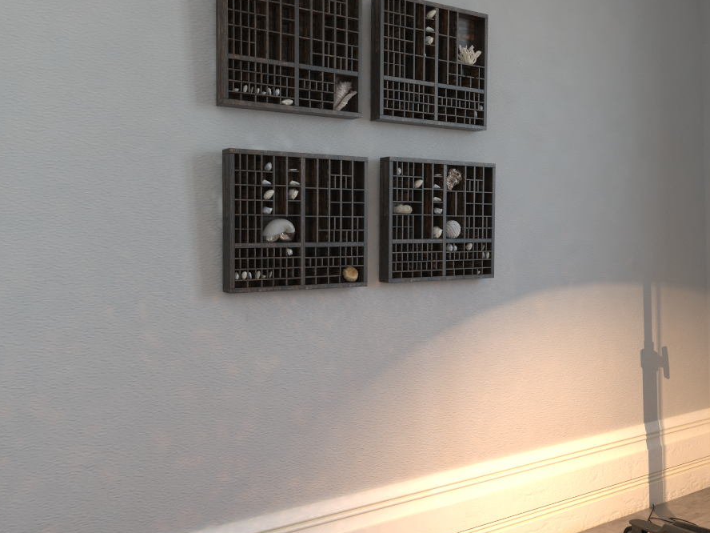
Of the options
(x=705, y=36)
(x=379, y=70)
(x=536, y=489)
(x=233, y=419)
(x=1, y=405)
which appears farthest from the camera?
(x=705, y=36)

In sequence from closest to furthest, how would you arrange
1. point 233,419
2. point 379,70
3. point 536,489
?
point 233,419 → point 379,70 → point 536,489

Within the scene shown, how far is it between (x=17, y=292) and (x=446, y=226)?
1.36m

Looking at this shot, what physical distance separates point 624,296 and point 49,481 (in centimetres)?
233

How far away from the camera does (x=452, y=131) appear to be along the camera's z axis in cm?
254

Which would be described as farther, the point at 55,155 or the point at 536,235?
the point at 536,235

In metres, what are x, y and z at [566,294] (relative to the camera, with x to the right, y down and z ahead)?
(0.86, 0.12, 2.86)

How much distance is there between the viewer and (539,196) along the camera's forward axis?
2774mm

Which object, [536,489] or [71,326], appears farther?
[536,489]

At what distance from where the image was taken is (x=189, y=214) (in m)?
2.03

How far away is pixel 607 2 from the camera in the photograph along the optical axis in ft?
9.81

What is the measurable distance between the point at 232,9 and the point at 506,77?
3.74 feet

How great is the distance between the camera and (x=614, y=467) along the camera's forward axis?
116 inches

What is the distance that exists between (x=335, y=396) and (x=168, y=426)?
540mm

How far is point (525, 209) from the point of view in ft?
8.97

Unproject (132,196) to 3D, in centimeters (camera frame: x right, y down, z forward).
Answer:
(-61, -19, 195)

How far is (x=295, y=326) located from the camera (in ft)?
7.26

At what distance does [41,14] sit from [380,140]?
1.07 m

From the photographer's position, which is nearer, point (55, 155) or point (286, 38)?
point (55, 155)

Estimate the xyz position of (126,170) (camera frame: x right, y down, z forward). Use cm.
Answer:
(-62, -26, 194)

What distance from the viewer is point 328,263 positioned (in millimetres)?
2201

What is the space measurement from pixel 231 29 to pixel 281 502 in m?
1.41

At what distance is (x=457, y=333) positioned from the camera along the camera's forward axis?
2.56m
